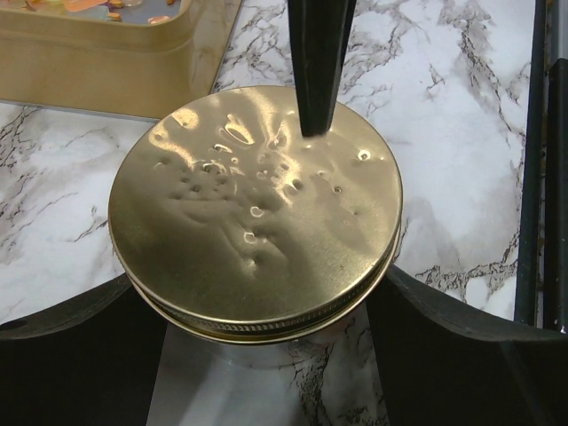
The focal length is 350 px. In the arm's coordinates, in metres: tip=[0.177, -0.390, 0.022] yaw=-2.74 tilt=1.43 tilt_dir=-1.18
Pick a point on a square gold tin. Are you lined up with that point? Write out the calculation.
Square gold tin: at (62, 61)
Going straight down, the gripper lands at: (271, 261)
Error right in the picture ≈ -0.105 m
Error up in the picture ≈ 0.092 m
Picture right, in the arm's axes = (cos(yaw), sin(yaw)) = (cos(-2.74), sin(-2.74)) = (-0.920, -0.391)
Picture up, in the arm's axes = (-sin(yaw), cos(yaw)) = (0.391, -0.920)
Move = error right × picture right + error up × picture up = -0.105 × (-0.920, -0.391) + 0.092 × (0.391, -0.920) = (0.133, -0.044) m
Goal = tip + move = (0.177, -0.390) + (0.133, -0.044) = (0.310, -0.434) m
Distance to move = √(0.133² + (-0.044)²) = 0.140 m
Lined up (within 0.02 m)? 0.140 ≥ 0.02, so no
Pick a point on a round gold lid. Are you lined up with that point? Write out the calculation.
Round gold lid: at (253, 230)
Going straight down, the gripper lands at: (271, 261)
Error right in the picture ≈ -0.004 m
Error up in the picture ≈ -0.018 m (measured parallel to the ground, though from here the point appears above the landing spot)
Picture right, in the arm's axes = (cos(yaw), sin(yaw)) = (cos(-2.74), sin(-2.74)) = (-0.920, -0.391)
Picture up, in the arm's axes = (-sin(yaw), cos(yaw)) = (0.391, -0.920)
Move = error right × picture right + error up × picture up = -0.004 × (-0.920, -0.391) + (-0.018) × (0.391, -0.920) = (-0.003, 0.018) m
Goal = tip + move = (0.177, -0.390) + (-0.003, 0.018) = (0.174, -0.372) m
Distance to move = √((-0.003)² + 0.018²) = 0.018 m
Lined up (within 0.02 m)? 0.018 < 0.02, so yes
